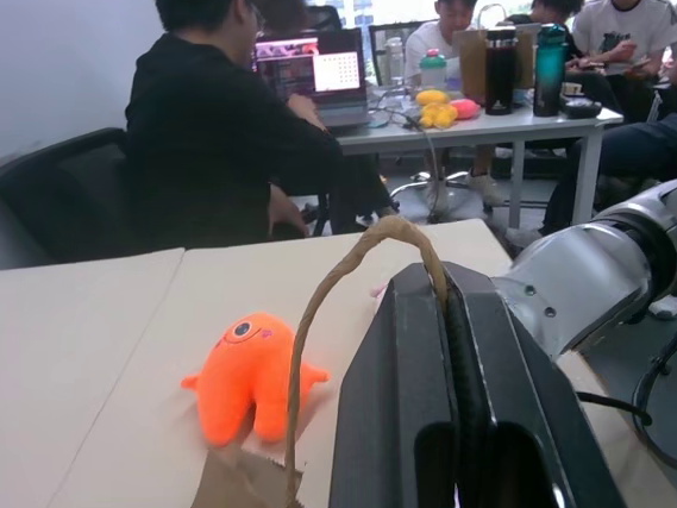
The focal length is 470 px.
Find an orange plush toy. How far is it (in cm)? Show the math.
Pixel: (246, 368)
Edge pixels: (230, 440), (241, 321)
Apparent span = √((241 - 230)² + (440 - 321)²) = 120 px
True span ≈ 10.3 cm
Depth = focal length · true span / apparent span = 470 · 10.3 / 120 = 40.3 cm
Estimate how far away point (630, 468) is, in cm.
32.2
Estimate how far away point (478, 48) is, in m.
1.33
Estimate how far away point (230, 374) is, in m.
0.38
